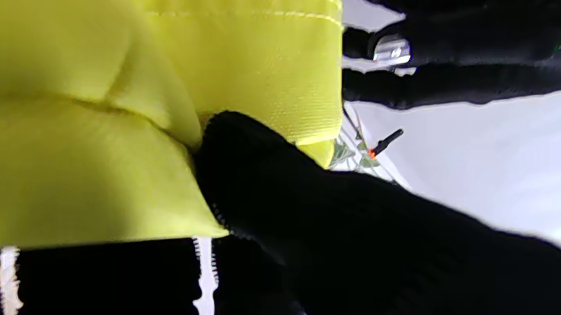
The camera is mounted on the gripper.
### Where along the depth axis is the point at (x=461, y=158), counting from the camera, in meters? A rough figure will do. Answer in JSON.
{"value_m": 1.05}

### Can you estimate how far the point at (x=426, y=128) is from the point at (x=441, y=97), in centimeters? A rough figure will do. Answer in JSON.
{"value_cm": 84}

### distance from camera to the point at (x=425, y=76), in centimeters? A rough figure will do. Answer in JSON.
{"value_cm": 25}

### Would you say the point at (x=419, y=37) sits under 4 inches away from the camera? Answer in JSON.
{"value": false}

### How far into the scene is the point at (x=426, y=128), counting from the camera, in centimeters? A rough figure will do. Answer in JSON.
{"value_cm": 106}

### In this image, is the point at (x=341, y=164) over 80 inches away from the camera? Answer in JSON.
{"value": false}

